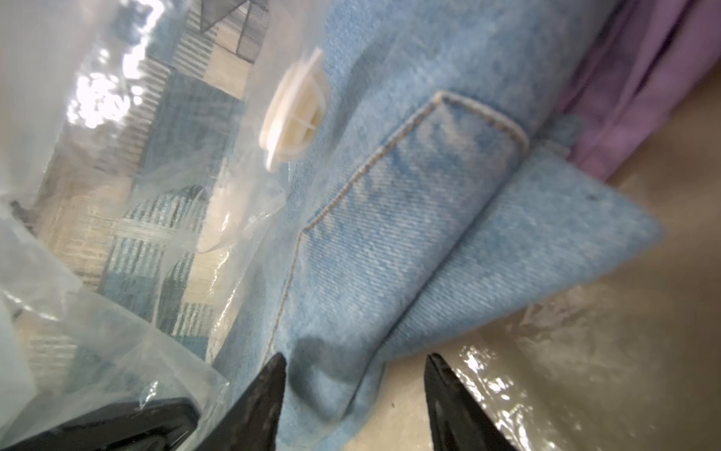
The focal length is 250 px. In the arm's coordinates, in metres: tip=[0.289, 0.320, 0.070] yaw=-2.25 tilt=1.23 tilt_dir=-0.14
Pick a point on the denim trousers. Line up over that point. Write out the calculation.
Denim trousers: pixel (439, 138)
Spot straight below the gripper: (375, 368)
Error right in the picture ~ 0.062 m
Error up in the picture ~ 0.047 m
Picture right, in the arm's axes = (cos(yaw), sin(yaw)) = (cos(-2.25), sin(-2.25)) = (-0.628, -0.778)
Picture up, in the arm's axes = (-sin(yaw), cos(yaw)) = (0.778, -0.628)
Move = error right * picture right + error up * picture up = 0.062 * (-0.628, -0.778) + 0.047 * (0.778, -0.628) = (-0.002, -0.078) m
New position = tip + move = (0.289, 0.320) + (-0.002, -0.078) = (0.287, 0.242) m
Distance to move = sqrt((-0.002)**2 + (-0.078)**2) = 0.078 m
Lined up before moving (within 0.02 m)? 0.078 >= 0.02, so no
